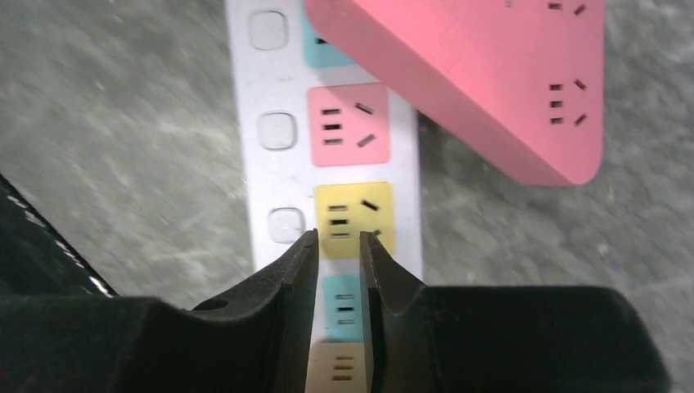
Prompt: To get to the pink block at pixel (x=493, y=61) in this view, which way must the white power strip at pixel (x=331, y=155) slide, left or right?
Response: right

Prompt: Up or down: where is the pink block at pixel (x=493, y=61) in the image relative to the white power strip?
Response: up

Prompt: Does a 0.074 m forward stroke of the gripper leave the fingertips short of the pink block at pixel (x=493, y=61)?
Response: no

